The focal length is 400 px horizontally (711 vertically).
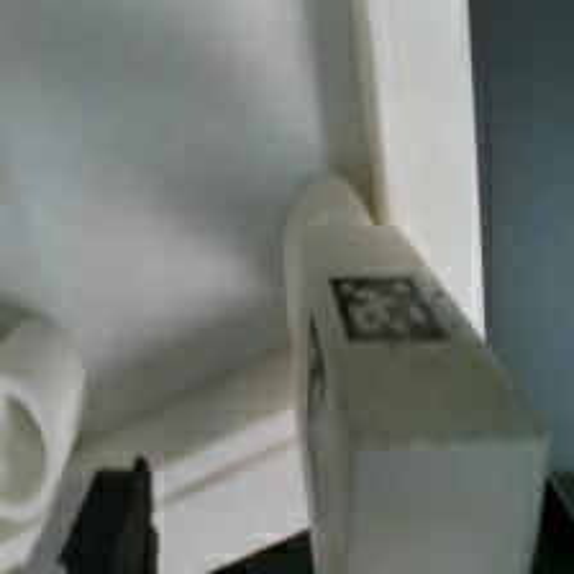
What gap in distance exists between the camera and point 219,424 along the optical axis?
0.146 meters

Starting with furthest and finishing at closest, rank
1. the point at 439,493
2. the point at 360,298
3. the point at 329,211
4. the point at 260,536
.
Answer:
the point at 260,536, the point at 329,211, the point at 360,298, the point at 439,493

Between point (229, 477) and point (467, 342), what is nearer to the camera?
point (467, 342)

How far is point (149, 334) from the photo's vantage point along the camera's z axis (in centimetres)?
15.7

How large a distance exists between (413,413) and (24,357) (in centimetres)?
13.3

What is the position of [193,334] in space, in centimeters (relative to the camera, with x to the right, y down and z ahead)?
(-3.8, 1.1, 15.7)

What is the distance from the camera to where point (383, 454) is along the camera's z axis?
2.68 inches

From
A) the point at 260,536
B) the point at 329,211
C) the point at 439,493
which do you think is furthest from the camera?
the point at 260,536

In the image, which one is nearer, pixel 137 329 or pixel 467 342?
pixel 467 342

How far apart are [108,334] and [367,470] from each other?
12.1 centimetres

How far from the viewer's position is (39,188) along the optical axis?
0.470ft

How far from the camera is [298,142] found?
14.4cm

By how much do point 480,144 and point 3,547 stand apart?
193mm

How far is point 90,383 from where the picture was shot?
0.160 metres

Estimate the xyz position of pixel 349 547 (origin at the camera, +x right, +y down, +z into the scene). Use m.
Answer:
(0.010, 0.026, 0.072)

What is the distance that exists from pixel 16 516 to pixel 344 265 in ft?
0.411

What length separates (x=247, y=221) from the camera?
0.149 meters

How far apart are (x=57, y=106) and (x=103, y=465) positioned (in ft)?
0.244

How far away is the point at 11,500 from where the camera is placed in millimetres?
142

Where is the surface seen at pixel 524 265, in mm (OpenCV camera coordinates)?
(92, -4, 161)

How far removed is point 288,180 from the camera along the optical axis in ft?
0.480

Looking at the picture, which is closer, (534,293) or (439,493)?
(439,493)
